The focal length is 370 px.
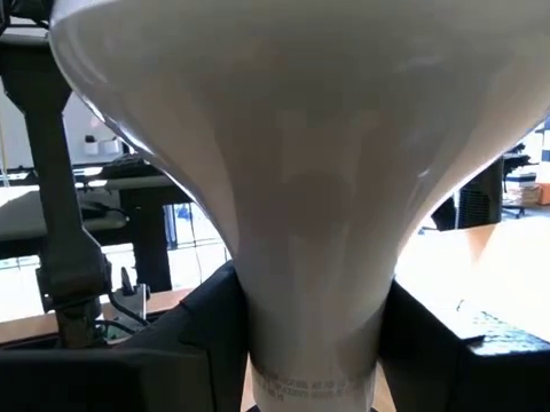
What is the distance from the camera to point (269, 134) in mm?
56

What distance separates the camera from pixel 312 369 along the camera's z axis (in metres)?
0.081

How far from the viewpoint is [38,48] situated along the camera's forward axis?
402 mm

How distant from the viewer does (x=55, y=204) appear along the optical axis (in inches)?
18.04

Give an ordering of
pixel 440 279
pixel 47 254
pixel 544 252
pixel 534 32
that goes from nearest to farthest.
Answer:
pixel 534 32
pixel 47 254
pixel 440 279
pixel 544 252

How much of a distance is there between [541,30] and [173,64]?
52 mm

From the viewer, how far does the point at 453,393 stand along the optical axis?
0.198ft

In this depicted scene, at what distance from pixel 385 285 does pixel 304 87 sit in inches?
1.81

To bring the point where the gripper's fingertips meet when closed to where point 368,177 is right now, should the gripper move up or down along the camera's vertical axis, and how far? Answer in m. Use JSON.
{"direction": "up", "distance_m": 0.023}

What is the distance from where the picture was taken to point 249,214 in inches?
2.63

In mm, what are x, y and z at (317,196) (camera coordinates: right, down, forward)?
(7, -2, 61)

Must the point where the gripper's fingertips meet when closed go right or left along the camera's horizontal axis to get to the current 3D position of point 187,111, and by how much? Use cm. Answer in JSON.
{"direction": "left", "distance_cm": 2.4}

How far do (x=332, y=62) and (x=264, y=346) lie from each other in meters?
0.063

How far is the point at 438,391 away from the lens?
0.214ft

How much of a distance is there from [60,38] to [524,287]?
0.655 m

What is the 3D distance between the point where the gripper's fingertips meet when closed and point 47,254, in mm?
461

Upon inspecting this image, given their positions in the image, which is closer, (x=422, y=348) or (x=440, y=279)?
(x=422, y=348)

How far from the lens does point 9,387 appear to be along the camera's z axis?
0.035 metres

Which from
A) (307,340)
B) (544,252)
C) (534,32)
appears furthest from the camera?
(544,252)

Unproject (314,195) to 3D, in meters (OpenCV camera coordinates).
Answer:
(0.007, -0.002, 0.061)

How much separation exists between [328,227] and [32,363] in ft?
0.149

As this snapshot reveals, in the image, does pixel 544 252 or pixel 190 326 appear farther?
pixel 544 252

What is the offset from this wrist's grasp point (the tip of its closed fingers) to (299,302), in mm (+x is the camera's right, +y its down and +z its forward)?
(-6, 1, -35)

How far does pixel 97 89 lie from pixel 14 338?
1.816 ft

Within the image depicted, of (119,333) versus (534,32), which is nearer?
(534,32)

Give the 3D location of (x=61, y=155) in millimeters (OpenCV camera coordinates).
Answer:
(-259, -62, 448)

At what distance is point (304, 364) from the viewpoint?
0.081 meters
